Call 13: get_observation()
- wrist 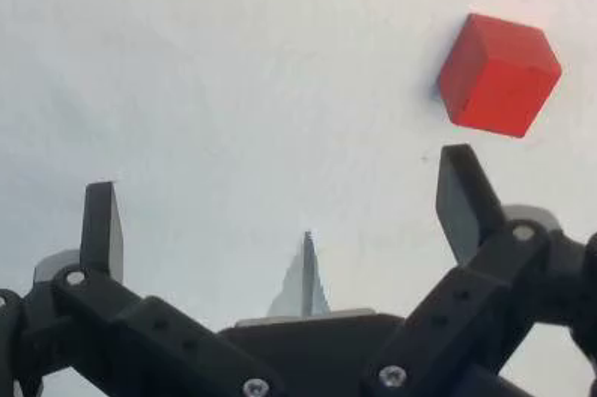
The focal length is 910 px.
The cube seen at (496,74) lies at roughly 539 mm from the camera.
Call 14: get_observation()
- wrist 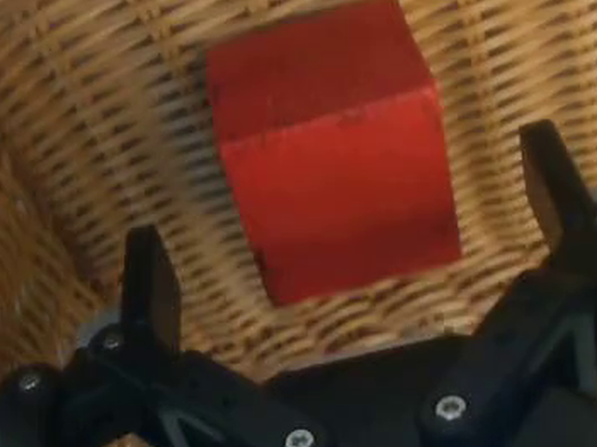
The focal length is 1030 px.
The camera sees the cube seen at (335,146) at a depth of 225 mm.
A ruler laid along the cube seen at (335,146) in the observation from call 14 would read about 70 mm.
